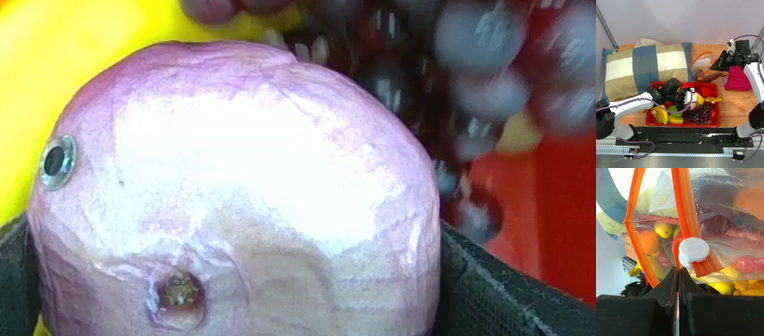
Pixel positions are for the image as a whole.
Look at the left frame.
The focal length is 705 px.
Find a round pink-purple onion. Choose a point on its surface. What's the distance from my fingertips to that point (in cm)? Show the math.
Where the fingertips would meet: pixel (233, 235), depth ≈ 14.9 cm
Round pink-purple onion: pixel (234, 236), depth ≈ 11.8 cm
Ahead = object depth − fingertip depth = 11.8 − 14.9 = -3.1 cm
Right of the fingertips ≈ 0.0 cm
Down from the fingertips ≈ -0.4 cm
Total distance = √(ahead² + right² + down²) = √((-3.1)² + 0.0² + (-0.4)²) = 3.1 cm
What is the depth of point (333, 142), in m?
0.122
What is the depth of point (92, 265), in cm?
12.4
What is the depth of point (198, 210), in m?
0.120
